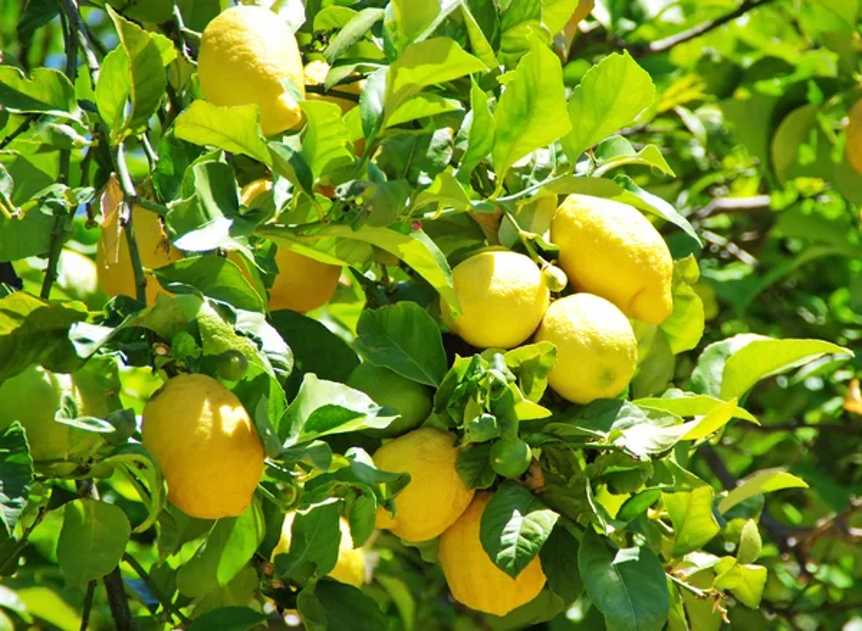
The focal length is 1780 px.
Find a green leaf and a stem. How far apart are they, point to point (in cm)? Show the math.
Green leaf: at (753, 362), depth ≈ 110.5 cm
Stem: at (154, 588), depth ≈ 106.5 cm
Difference across the image ≈ 39.0 cm
Depth difference = 110.5 − 106.5 = 4.0 cm
Total distance = √(difference across the image² + depth difference²) = √(39.0² + 4.0²) = 39.2 cm
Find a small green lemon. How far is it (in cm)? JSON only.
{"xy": [392, 397], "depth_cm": 100.7}
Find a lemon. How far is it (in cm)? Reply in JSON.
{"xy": [203, 446], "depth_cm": 88.7}
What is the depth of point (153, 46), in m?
0.954
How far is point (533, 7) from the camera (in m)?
1.071
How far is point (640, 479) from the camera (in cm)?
99.1
